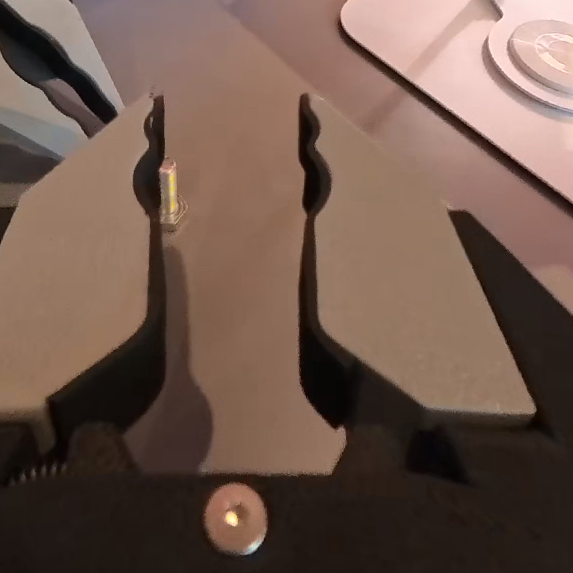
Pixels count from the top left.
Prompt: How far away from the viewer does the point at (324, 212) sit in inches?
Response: 3.7

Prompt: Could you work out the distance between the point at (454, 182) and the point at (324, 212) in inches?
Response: 7.4

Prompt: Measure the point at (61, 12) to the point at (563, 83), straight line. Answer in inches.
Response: 10.2

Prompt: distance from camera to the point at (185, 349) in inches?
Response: 8.3

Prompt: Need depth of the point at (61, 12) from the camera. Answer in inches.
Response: 7.9

